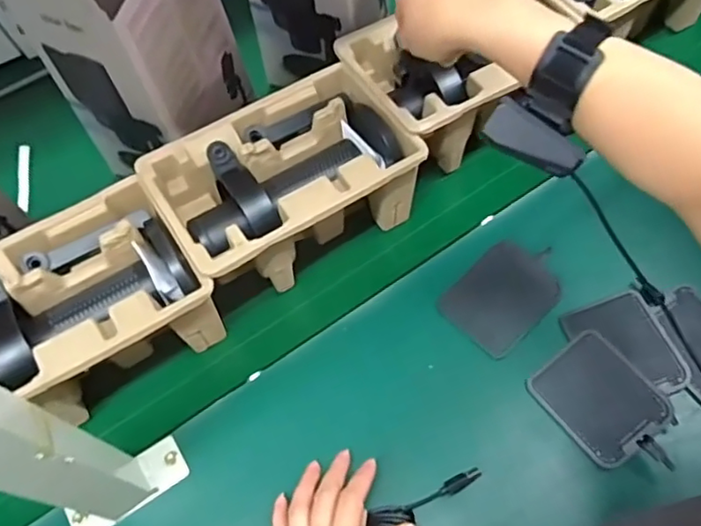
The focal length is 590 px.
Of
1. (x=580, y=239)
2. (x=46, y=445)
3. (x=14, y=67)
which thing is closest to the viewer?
(x=46, y=445)

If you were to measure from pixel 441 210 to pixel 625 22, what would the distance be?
29.5cm

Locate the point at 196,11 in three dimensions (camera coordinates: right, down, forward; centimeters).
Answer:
(-14.1, -23.0, 56.0)

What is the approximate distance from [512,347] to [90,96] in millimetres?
454

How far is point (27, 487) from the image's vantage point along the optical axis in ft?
1.170

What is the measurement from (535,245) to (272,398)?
0.964ft

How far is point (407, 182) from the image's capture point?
0.563 meters

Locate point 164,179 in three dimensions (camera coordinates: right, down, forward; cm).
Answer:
(-16.7, -7.5, 54.3)

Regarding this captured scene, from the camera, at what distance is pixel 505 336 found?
531 millimetres

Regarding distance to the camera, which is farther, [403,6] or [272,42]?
[272,42]

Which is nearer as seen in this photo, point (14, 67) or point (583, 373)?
point (583, 373)

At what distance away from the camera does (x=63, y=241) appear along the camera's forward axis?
1.721ft

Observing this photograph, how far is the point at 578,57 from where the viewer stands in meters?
0.373

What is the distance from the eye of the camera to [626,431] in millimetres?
473

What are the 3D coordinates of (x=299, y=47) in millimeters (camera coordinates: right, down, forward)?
(-55, -237, 664)

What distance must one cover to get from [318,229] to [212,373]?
0.572ft

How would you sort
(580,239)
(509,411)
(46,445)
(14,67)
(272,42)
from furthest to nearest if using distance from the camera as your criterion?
(14,67) → (272,42) → (580,239) → (509,411) → (46,445)

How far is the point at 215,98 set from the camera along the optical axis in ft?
2.061

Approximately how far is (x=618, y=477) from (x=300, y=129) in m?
0.422

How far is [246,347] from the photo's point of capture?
22.93 inches

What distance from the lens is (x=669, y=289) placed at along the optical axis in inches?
21.35

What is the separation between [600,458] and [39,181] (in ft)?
2.354
